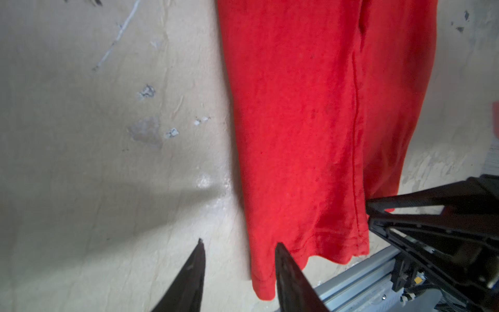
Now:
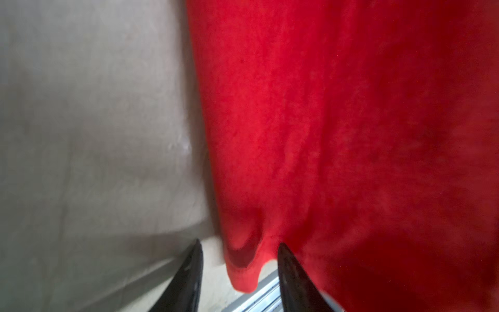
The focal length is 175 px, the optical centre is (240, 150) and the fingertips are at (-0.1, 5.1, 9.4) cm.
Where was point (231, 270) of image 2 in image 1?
[255, 283]
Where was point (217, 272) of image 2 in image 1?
[245, 286]
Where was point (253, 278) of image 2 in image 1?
[272, 286]
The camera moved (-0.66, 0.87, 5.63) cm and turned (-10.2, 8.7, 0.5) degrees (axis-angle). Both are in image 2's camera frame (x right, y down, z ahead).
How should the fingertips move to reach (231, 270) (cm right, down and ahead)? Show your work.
Same point in image 1: (255, 283)
Lens distortion: small, but non-square pixels can throw off triangulation
Depth by eye ≈ 10.2 cm
Right of the camera ≈ -0.5 cm
Down from the camera ≈ 6.5 cm
From the fingertips = (right, down, depth) − fingertips = (-0.5, 6.5, 10.2) − (-0.1, 5.1, 9.4) = (-0.4, 1.4, 0.8) cm
If I closed now, would that point be between the fingertips? maybe
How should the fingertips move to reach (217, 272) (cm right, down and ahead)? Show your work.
Same point in image 1: (245, 286)
Lens distortion: small, but non-square pixels can throw off triangulation
Depth by eye ≈ 11.2 cm
Right of the camera ≈ -1.4 cm
Down from the camera ≈ 7.3 cm
From the fingertips = (right, down, depth) − fingertips = (-1.4, 7.3, 11.2) − (-0.1, 5.1, 9.4) = (-1.3, 2.2, 1.8) cm
If I closed now, would that point be between the fingertips? no
